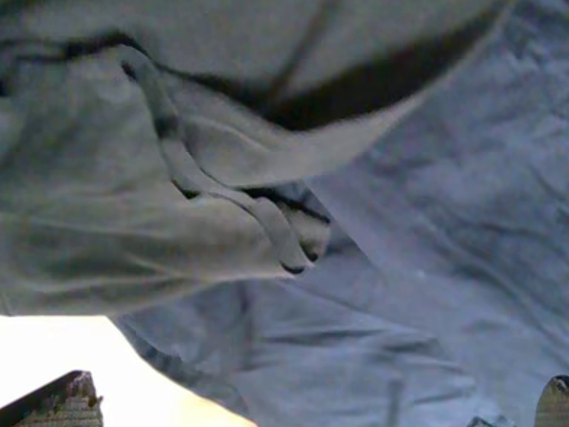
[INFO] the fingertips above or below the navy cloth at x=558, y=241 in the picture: below
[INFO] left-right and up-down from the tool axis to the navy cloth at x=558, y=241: right 14 cm / down 5 cm
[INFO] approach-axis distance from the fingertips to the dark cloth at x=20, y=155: 19 cm
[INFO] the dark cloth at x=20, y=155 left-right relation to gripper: left
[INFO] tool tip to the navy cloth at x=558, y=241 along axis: 17 cm
